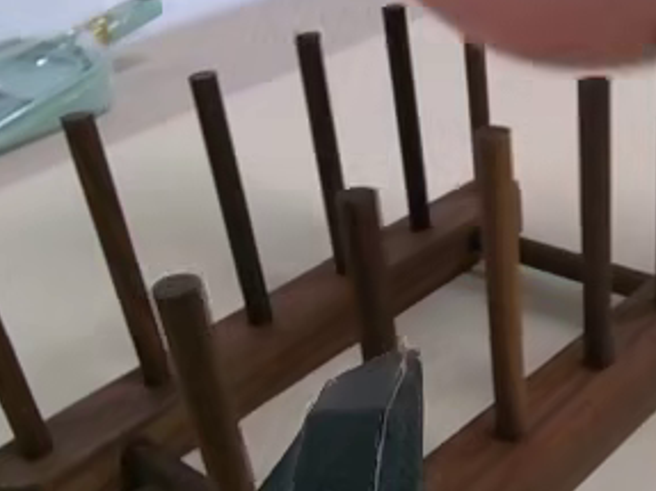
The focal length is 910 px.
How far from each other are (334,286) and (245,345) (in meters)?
0.040

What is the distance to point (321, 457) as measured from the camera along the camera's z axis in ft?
0.241

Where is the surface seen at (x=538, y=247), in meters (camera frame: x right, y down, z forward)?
(0.074, 0.001, 0.312)

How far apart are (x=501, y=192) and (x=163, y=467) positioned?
0.383ft

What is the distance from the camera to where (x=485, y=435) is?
0.718 feet

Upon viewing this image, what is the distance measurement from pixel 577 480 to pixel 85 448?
0.419ft

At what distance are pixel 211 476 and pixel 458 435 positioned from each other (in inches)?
3.02

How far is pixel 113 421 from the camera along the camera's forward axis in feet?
0.832

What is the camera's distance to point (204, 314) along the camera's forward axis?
0.504 ft

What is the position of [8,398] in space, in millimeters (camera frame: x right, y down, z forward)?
(-80, 39, 240)

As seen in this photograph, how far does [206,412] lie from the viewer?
0.160m

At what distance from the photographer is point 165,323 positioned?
6.03 inches

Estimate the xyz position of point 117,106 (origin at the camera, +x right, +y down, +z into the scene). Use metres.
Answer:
(-0.130, -0.087, 0.605)

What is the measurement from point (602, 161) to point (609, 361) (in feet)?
0.188

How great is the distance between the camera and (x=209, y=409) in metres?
0.160

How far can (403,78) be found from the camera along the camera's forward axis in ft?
1.009

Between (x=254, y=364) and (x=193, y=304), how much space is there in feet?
0.420

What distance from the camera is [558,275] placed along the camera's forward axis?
1.013 ft
